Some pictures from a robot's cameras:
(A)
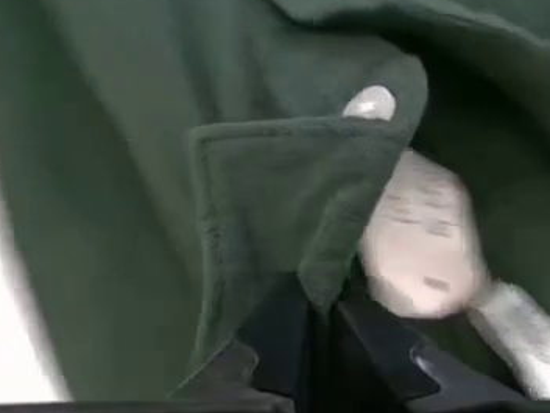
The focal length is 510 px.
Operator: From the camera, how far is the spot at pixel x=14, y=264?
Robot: 18.1 centimeters
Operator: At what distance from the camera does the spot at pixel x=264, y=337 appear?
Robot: 7.5 centimeters
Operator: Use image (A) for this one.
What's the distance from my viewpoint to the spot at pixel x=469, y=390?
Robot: 5.9 centimeters
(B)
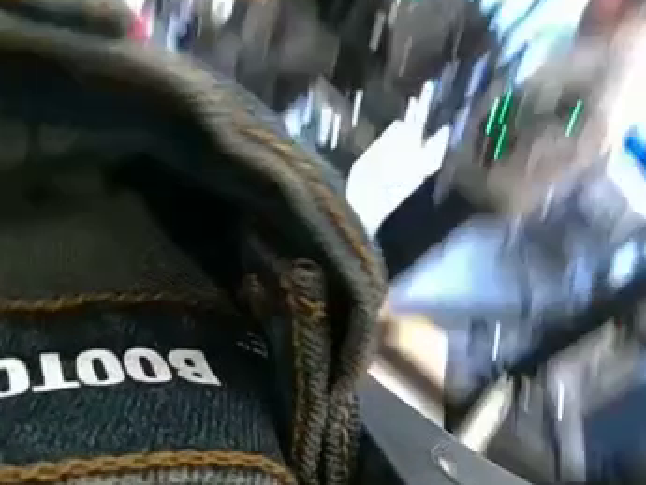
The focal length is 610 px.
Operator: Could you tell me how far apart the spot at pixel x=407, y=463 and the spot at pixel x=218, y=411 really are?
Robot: 2.3 centimeters
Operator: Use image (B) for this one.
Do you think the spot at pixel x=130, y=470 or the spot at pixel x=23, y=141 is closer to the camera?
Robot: the spot at pixel x=130, y=470
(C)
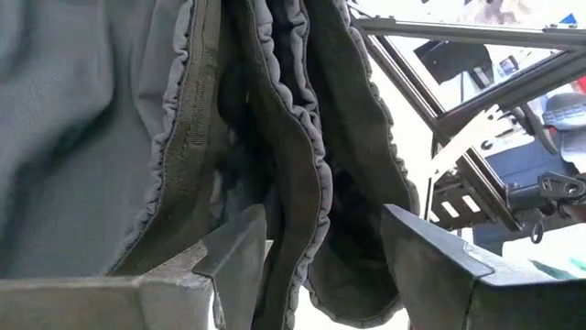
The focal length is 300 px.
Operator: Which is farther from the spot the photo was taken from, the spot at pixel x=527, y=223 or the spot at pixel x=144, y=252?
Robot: the spot at pixel x=527, y=223
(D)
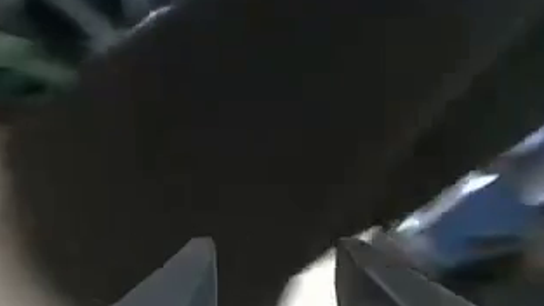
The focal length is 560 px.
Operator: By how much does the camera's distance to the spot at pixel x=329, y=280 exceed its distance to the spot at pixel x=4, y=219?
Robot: 25.6 centimeters
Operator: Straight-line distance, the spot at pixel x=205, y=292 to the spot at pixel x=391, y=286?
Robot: 2.8 centimeters
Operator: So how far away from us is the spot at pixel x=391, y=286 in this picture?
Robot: 8.4 centimeters
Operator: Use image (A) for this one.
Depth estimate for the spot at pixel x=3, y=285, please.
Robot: 18.0 centimeters
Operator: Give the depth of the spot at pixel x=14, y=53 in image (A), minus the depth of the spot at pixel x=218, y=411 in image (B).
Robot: 10.3 centimeters
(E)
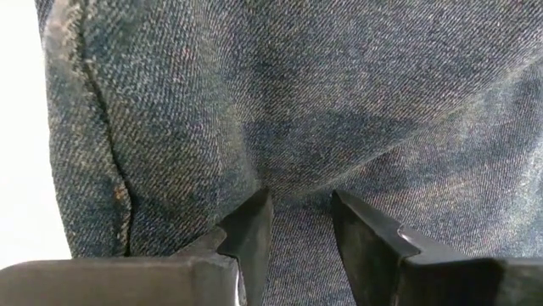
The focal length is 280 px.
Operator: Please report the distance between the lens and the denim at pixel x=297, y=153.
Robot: 10.3 centimeters
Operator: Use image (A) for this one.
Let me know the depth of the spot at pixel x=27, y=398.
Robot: 17.4 centimeters
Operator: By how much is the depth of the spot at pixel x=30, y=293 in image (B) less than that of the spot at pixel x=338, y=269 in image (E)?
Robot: 4.0 centimeters
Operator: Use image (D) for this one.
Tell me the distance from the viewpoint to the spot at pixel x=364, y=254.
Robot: 9.7 centimeters
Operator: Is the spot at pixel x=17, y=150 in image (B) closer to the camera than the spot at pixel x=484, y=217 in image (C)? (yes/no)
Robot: yes
